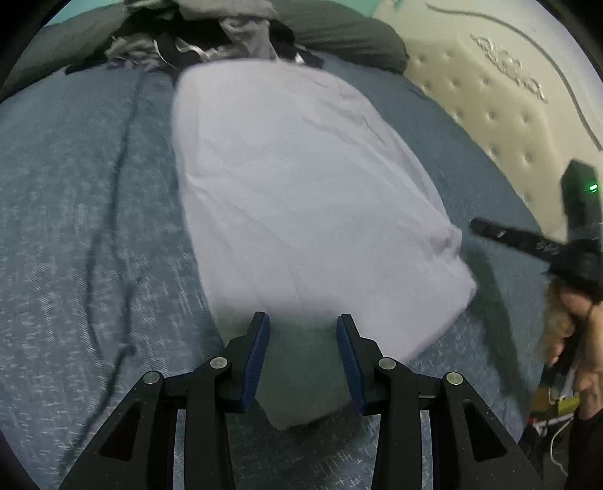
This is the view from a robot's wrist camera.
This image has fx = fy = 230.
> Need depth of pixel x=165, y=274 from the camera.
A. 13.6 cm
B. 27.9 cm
A.
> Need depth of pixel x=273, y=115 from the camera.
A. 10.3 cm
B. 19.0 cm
B.
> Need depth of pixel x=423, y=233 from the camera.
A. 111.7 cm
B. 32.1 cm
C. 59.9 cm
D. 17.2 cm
D.
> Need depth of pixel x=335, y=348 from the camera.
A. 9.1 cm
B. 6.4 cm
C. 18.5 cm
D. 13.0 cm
D.
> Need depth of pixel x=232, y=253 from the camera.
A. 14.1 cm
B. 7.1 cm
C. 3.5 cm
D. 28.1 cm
A.
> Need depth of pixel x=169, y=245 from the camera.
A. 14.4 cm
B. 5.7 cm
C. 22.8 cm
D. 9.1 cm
A.
